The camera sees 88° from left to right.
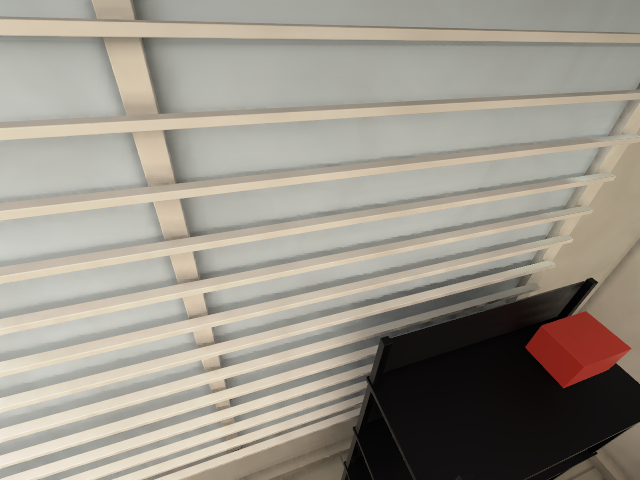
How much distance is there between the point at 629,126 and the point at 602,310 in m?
1.508

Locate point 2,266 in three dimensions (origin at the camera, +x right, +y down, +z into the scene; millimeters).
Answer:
(-639, 53, 660)

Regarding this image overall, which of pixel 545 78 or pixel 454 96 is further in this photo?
pixel 545 78

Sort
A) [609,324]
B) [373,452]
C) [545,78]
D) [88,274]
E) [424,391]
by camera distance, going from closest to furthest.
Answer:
[88,274], [545,78], [424,391], [373,452], [609,324]

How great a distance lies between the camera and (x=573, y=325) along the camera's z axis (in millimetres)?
1042

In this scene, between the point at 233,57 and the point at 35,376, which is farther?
the point at 35,376

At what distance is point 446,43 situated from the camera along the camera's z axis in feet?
2.264

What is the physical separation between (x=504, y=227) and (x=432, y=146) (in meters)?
0.401

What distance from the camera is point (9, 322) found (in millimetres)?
667

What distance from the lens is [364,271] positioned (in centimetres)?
105.6

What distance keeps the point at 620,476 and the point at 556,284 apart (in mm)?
1398

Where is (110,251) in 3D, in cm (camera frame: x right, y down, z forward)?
(-41.9, 2.3, 65.7)

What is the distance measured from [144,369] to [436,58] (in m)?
1.040

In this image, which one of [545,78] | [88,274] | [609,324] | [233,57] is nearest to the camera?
[233,57]

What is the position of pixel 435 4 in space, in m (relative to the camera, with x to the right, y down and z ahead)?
(0.224, -0.456, 0.636)

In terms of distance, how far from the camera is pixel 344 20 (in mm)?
599

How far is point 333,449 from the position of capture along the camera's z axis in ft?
6.859

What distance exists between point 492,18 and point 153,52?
0.672 m

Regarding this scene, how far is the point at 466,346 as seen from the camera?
3.773 ft

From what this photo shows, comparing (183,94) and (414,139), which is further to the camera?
(414,139)

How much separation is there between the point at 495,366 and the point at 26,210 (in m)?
1.291

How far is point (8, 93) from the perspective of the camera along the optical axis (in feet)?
1.656

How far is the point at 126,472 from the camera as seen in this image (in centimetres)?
132.1
